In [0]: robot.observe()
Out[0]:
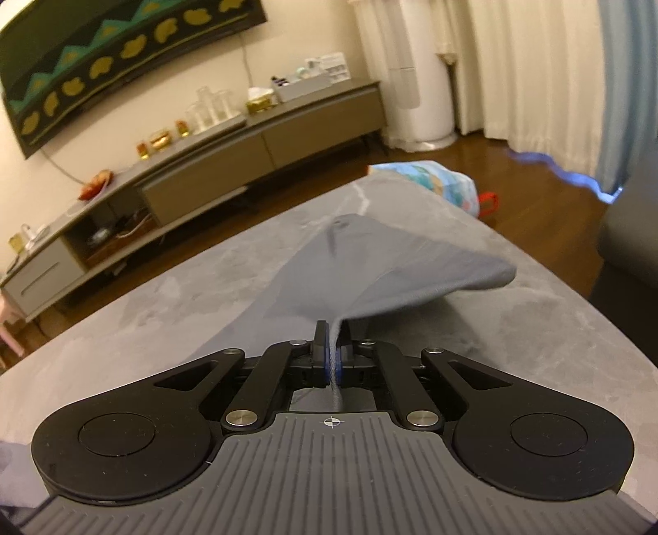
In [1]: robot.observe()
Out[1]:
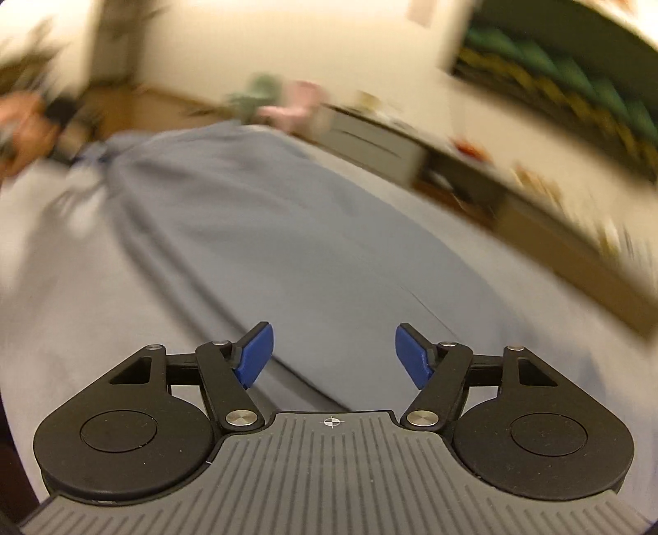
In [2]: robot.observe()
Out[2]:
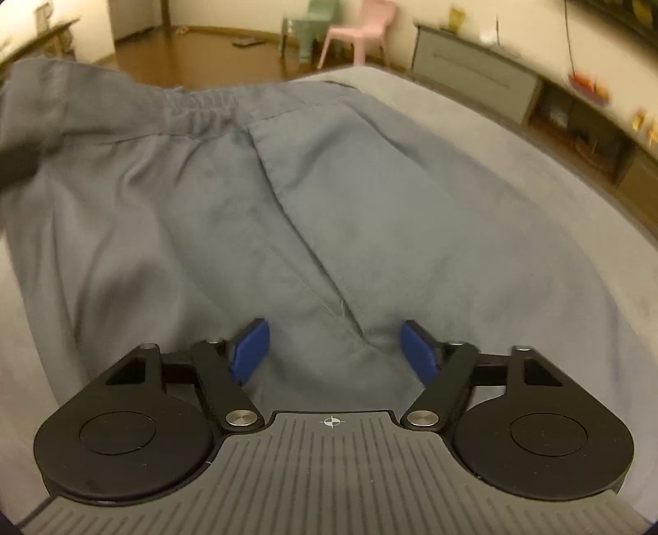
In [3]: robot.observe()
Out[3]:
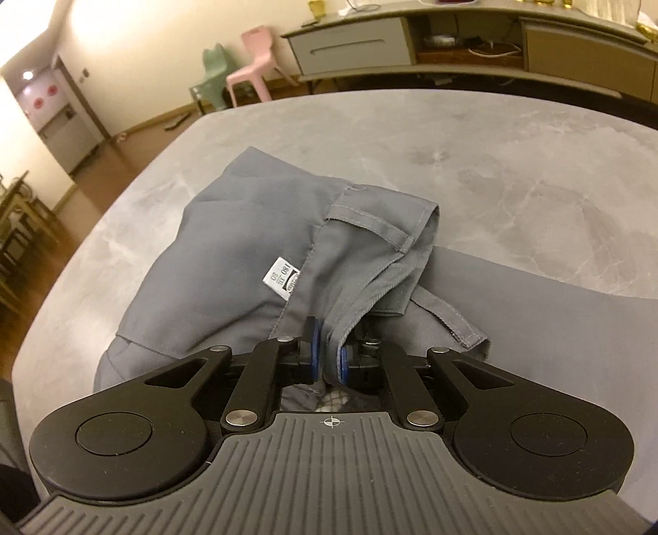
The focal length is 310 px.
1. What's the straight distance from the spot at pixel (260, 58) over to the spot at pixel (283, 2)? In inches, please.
18.0
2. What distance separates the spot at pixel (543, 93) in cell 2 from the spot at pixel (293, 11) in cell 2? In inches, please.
88.3
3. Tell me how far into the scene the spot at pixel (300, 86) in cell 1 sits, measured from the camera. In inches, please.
83.9
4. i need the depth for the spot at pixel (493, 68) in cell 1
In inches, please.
50.0
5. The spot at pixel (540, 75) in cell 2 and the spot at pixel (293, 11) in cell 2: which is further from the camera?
spot at pixel (293, 11) in cell 2
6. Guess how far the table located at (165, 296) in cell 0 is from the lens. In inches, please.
12.8
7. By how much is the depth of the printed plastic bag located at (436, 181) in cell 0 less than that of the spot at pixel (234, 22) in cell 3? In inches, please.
27.3
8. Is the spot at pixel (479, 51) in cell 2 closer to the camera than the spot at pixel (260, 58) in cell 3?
Yes
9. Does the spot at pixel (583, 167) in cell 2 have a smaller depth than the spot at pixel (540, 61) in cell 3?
No
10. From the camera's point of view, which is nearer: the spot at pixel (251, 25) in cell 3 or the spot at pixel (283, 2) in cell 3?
spot at pixel (283, 2) in cell 3
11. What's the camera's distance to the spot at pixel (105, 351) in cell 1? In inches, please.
6.5
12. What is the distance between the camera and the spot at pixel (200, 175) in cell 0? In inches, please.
46.4
